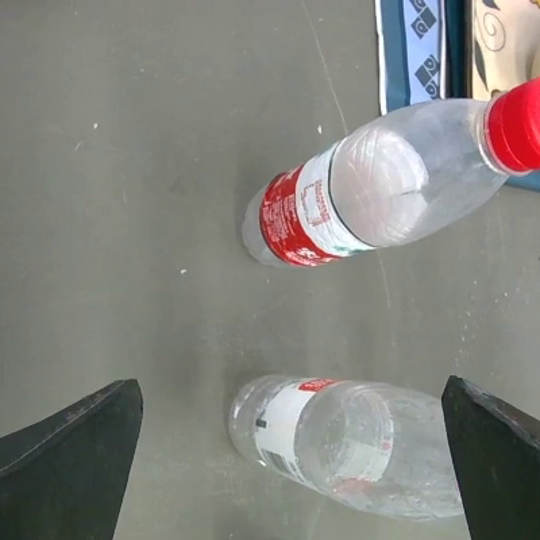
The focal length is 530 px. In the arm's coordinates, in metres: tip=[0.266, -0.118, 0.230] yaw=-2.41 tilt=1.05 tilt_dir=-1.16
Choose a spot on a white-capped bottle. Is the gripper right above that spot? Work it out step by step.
White-capped bottle: pixel (365, 444)
Going straight down, the gripper lands at: (133, 385)
Gap right in the picture ≈ 0.069 m
Gap up in the picture ≈ -0.025 m
Picture right, in the arm's axes = (cos(yaw), sin(yaw)) = (cos(-2.41), sin(-2.41)) = (-0.744, -0.668)
Picture up, in the arm's axes = (-sin(yaw), cos(yaw)) = (0.668, -0.744)
Move = gap right × picture right + gap up × picture up = 0.069 × (-0.744, -0.668) + (-0.025) × (0.668, -0.744) = (-0.068, -0.027) m
Goal = tip + move = (0.266, -0.118) + (-0.068, -0.027) = (0.198, -0.145) m
Distance to move = √((-0.068)² + (-0.027)²) = 0.073 m
Lined up (within 0.02 m)? 0.073 ≥ 0.02, so no
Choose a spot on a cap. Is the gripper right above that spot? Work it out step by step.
Cap: pixel (532, 122)
Going straight down, the gripper lands at: (133, 385)
Gap right in the picture ≈ 0.088 m
Gap up in the picture ≈ 0.093 m
Picture right, in the arm's axes = (cos(yaw), sin(yaw)) = (cos(-2.41), sin(-2.41)) = (-0.744, -0.668)
Picture up, in the arm's axes = (-sin(yaw), cos(yaw)) = (0.668, -0.744)
Move = gap right × picture right + gap up × picture up = 0.088 × (-0.744, -0.668) + 0.093 × (0.668, -0.744) = (-0.003, -0.128) m
Goal = tip + move = (0.266, -0.118) + (-0.003, -0.128) = (0.263, -0.246) m
Distance to move = √((-0.003)² + (-0.128)²) = 0.128 m
Lined up (within 0.02 m)? 0.128 ≥ 0.02, so no
